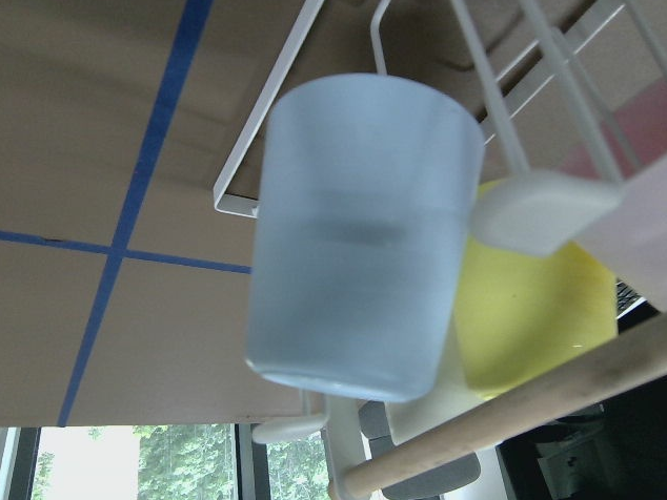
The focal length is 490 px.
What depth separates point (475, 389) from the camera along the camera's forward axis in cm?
20.0

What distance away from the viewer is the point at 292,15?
0.690ft

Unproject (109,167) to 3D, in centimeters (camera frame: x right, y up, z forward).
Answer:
(-12.2, 4.5, 26.5)

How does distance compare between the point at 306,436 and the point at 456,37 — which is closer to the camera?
the point at 306,436

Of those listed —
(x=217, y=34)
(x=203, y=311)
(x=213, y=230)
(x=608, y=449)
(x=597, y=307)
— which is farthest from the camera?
(x=608, y=449)

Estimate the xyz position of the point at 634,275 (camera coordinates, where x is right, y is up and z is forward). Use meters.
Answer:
(0.098, -0.008, 0.157)

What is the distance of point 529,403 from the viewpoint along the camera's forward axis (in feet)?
0.485

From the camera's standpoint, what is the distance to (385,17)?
0.715 feet

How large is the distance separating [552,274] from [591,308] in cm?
1.8

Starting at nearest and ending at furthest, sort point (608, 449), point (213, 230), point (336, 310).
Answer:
point (336, 310) < point (213, 230) < point (608, 449)

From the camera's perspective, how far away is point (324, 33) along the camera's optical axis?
22.0 cm

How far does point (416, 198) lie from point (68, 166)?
211 millimetres

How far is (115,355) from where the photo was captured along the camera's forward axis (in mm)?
459

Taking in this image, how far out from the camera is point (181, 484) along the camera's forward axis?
194.6cm

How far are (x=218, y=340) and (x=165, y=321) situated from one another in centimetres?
6.5

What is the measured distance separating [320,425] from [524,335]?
83 mm

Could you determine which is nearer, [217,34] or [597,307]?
[597,307]

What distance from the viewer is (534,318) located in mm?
180

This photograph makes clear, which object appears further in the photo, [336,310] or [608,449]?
[608,449]

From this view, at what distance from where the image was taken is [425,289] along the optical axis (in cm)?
13.2

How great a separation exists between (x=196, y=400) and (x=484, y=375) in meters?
0.487

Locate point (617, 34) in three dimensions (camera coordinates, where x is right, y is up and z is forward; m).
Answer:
(0.145, 0.110, 0.246)

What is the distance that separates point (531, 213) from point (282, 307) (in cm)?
6.9
